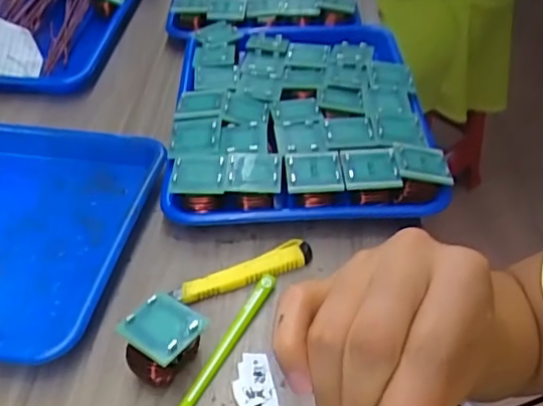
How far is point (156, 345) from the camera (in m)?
0.361
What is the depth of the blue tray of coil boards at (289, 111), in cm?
59.0
